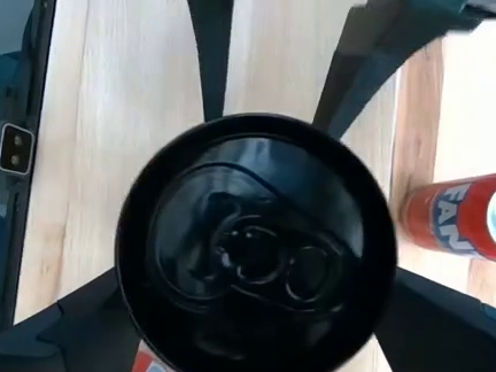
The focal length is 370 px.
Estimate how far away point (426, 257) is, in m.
0.371
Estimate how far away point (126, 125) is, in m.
0.230
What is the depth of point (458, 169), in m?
0.372
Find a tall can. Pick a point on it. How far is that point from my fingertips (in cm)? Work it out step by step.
Where the fingertips would meet: at (264, 270), depth ≈ 10.9 cm
Tall can: at (490, 217), depth ≈ 24.9 cm
Ahead = object depth - fingertip depth = 24.9 - 10.9 = 14.0 cm
Right of the fingertips ≈ 16.7 cm
Down from the fingertips ≈ -1.1 cm
Distance = √(ahead² + right² + down²) = √(14.0² + 16.7² + (-1.1)²) = 21.8 cm
